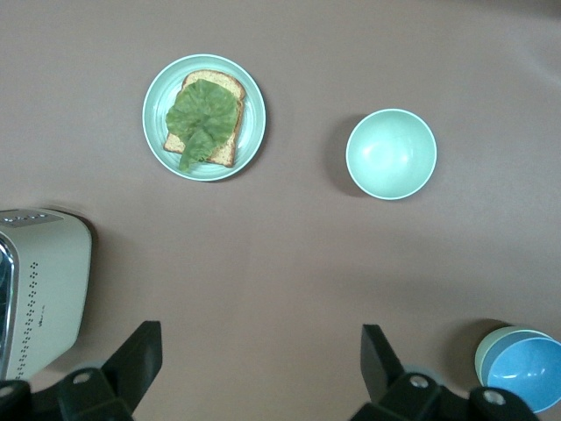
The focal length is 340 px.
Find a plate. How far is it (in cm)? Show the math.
Pixel: (162, 92)
Endpoints: (204, 54), (204, 181)
Apparent size = 181 - 54 = 127 px
True size ≈ 19.9 cm
Depth = focal length · true size / apparent size = 340 · 19.9 / 127 = 53.3 cm
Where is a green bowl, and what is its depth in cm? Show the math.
Pixel: (392, 145)
Endpoints: (346, 154), (436, 154)
Apparent size = 436 - 346 = 90 px
True size ≈ 13.2 cm
Depth = focal length · true size / apparent size = 340 · 13.2 / 90 = 49.9 cm
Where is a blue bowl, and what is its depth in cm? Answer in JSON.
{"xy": [521, 364], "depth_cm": 56.5}
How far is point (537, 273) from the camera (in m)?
0.570
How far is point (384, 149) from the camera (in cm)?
54.8
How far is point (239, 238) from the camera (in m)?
0.580
